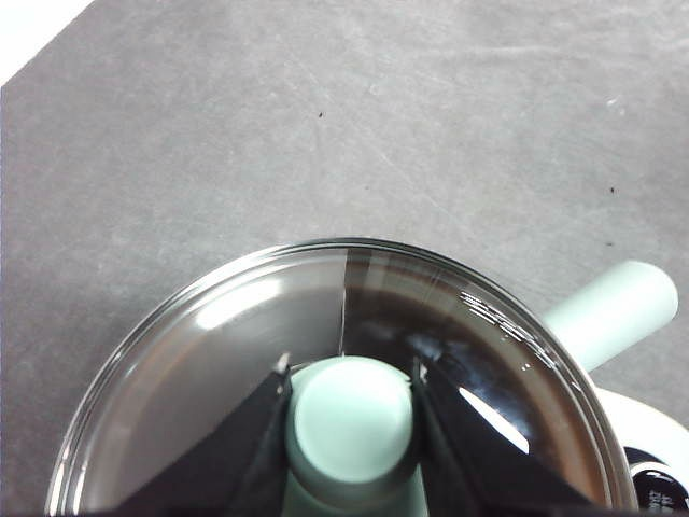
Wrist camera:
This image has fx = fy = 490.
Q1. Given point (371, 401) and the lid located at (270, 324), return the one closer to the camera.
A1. Point (371, 401)

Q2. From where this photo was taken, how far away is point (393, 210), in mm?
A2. 370 millimeters

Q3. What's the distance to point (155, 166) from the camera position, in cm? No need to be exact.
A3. 39 centimeters

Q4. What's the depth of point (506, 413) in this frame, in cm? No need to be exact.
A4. 16 centimeters

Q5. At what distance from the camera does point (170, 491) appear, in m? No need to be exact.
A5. 0.07 meters

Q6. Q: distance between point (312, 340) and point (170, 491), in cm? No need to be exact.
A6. 11 centimeters

